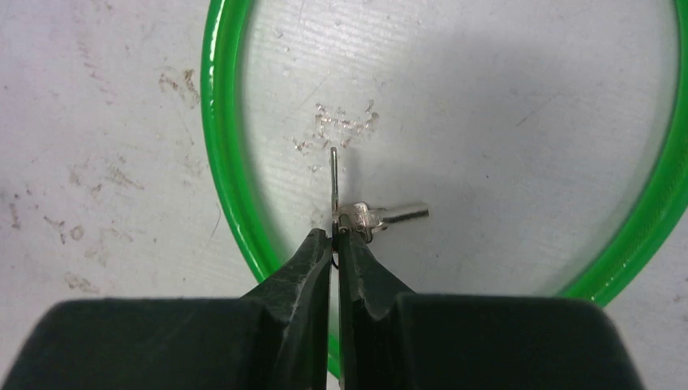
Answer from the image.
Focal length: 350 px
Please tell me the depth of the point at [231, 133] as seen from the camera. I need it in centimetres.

15.0

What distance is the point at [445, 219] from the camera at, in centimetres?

15.0

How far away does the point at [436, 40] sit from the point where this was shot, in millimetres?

130

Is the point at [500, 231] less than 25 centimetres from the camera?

yes

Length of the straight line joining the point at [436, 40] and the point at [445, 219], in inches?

2.8

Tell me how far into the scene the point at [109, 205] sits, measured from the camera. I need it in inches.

7.0

